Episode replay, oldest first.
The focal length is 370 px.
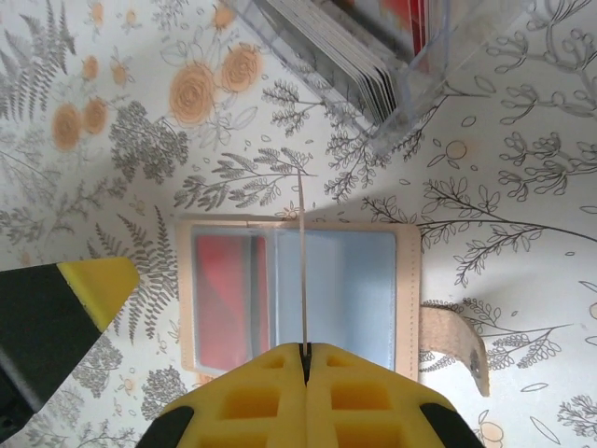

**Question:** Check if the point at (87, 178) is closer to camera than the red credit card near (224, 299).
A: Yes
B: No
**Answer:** B

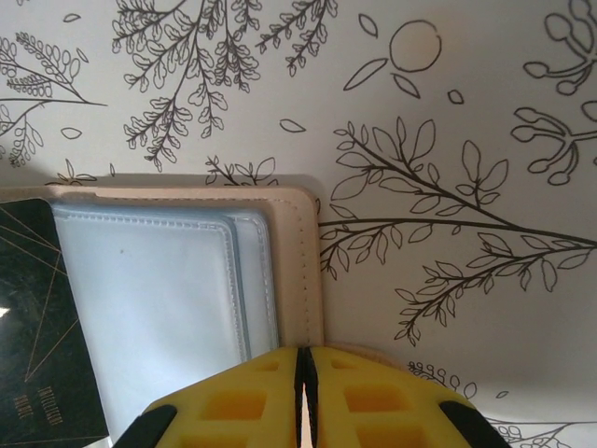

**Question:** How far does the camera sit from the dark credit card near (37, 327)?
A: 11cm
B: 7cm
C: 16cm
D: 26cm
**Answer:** A

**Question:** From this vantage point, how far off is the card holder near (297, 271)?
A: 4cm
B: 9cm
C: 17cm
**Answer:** B

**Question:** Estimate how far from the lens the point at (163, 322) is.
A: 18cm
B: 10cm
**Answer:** B

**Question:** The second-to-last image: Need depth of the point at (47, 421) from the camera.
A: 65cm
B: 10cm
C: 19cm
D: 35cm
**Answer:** D

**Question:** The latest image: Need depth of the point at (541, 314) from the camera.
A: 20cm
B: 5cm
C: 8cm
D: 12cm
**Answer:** C

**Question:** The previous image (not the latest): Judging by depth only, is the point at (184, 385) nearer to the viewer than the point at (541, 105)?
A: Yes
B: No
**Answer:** B

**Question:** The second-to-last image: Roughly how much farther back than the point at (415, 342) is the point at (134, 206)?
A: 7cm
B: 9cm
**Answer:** B

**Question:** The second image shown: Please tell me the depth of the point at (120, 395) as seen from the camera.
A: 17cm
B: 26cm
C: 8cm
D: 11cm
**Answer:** D

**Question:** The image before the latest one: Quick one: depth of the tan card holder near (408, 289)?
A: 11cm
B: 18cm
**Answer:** B

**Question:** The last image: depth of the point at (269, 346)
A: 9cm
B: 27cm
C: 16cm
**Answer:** A

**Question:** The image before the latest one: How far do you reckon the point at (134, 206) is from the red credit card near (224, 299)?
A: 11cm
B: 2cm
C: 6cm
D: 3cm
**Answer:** A

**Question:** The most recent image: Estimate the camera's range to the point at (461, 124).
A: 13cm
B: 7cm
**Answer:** B

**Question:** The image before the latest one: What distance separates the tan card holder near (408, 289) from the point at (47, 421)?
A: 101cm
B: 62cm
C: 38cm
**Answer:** C

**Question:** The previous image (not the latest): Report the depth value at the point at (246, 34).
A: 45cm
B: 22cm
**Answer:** B

